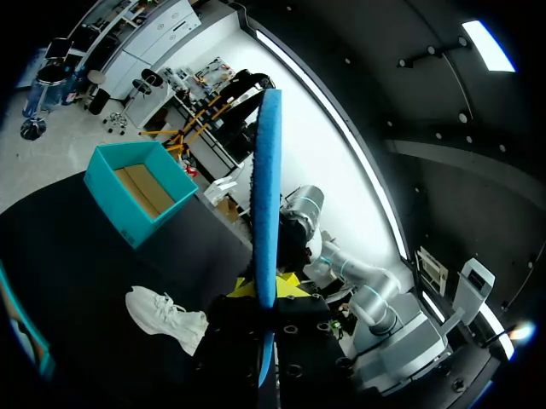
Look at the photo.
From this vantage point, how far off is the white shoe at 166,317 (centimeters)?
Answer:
30.3 centimeters.
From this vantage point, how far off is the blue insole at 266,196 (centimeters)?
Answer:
6.0 centimeters.
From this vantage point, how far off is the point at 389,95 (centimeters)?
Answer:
197.1 centimeters.
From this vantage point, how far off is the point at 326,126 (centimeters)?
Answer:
293.1 centimeters.
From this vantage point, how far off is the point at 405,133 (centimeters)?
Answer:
204.5 centimeters.
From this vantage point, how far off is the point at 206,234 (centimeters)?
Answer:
80.6 centimeters.
